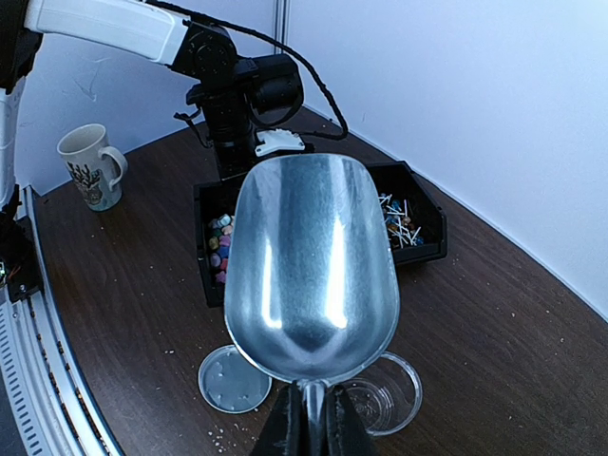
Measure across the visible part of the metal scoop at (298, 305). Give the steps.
Real span ~ 5.6 cm
Edge pixels: (225, 317), (397, 289)
Span in pixels = sqrt((397 - 225)**2 + (317 - 289)**2) = 174 px
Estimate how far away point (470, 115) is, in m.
0.534
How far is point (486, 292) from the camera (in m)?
0.468
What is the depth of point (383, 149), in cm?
72.4
